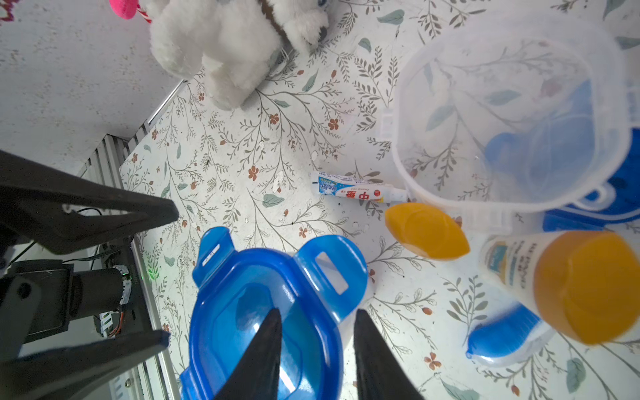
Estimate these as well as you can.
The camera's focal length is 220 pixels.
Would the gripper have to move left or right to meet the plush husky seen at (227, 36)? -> Left.
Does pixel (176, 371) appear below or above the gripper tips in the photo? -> Below.
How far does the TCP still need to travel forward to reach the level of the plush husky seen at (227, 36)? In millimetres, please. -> 242 millimetres.
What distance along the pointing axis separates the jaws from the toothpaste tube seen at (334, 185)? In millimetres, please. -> 163 millimetres.
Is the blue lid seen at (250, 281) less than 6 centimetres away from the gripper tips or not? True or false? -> True.
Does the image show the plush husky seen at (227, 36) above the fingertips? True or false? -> True.
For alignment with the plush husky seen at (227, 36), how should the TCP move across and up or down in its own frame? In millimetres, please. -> 106 millimetres left, 126 millimetres up.
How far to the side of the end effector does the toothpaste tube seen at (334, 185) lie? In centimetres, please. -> 1.7 centimetres right.
